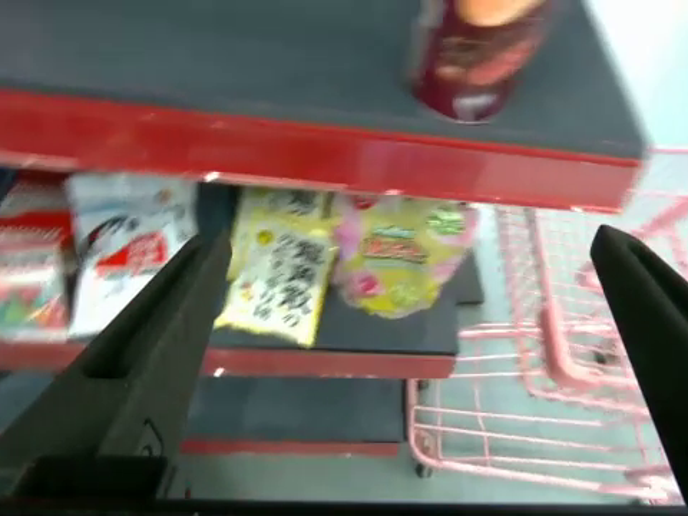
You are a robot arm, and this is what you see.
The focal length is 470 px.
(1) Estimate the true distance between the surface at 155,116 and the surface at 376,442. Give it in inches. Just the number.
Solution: 33.7
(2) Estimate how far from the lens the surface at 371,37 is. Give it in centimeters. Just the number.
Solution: 32.1
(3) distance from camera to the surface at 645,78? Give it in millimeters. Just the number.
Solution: 1864
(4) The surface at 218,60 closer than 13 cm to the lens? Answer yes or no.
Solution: no
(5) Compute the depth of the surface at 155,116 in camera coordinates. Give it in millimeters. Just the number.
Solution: 272
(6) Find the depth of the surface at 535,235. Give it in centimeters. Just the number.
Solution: 53.1
